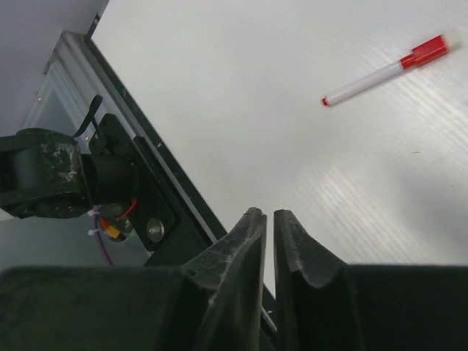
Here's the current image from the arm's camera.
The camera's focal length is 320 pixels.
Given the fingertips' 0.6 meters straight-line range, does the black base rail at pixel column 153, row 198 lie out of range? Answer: no
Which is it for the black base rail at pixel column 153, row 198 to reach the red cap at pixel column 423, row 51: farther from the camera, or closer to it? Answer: closer
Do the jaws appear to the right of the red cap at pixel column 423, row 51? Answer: no
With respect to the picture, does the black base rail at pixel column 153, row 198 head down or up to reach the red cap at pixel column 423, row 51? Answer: up
